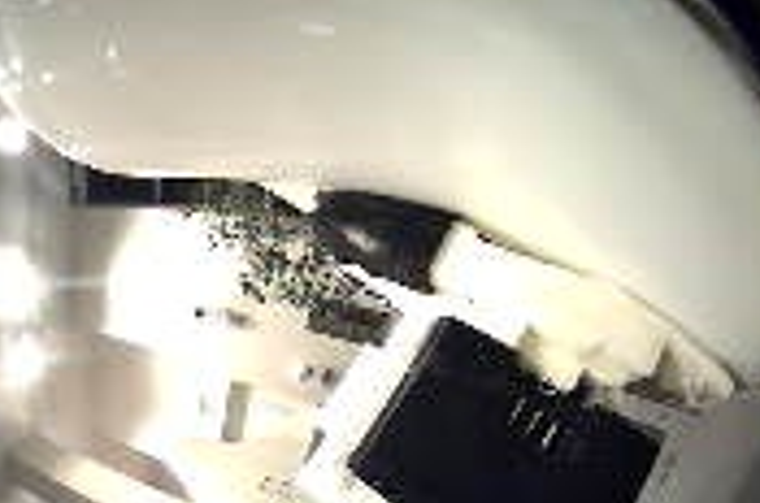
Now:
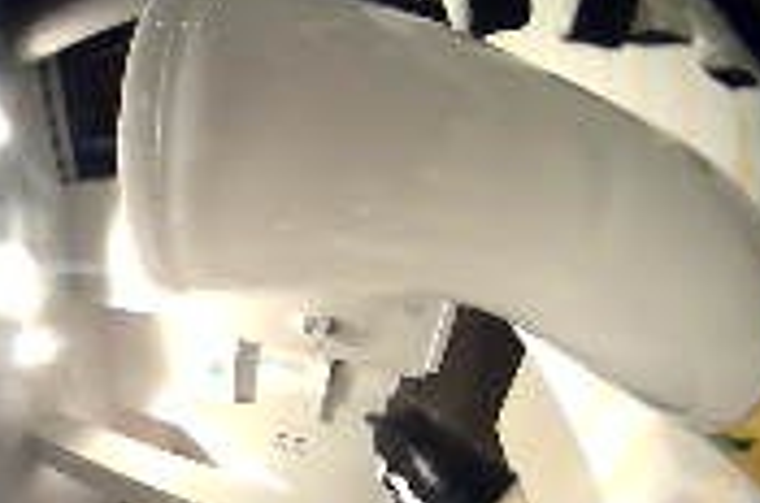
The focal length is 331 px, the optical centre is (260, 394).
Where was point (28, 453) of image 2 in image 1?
[5, 474]
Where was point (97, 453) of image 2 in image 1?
[75, 479]
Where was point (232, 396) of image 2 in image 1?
[218, 435]
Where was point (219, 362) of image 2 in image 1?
[207, 399]
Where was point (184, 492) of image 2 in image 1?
out of view
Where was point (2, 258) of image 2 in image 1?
[3, 271]
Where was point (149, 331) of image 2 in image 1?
[141, 364]
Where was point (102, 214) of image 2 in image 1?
[108, 241]
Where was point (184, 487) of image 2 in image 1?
out of view
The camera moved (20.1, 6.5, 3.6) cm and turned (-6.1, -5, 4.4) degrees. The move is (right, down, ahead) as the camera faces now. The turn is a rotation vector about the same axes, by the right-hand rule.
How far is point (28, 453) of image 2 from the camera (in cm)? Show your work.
In image 1: (5, 474)
Lens distortion: too large to triangulate
Depth ≈ 319.7 cm
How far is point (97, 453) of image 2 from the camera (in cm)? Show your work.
In image 1: (75, 479)
Lens distortion: too large to triangulate
Depth ≈ 320.2 cm
